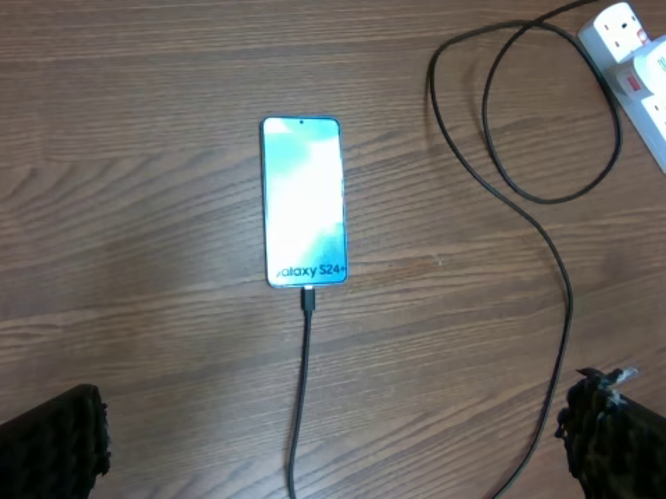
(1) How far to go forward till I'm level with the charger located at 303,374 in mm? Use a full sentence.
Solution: For the fingertips to be even with the charger located at 303,374, the arm must advance 255 millimeters.
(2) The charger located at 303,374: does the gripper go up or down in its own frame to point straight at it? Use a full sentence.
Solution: For pointing at the charger located at 303,374, the required vertical shift in the gripper's frame is down.
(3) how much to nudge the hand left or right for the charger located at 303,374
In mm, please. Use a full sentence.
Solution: Compared with the fingertips, the charger located at 303,374 sits off to the side by 18 millimeters left.
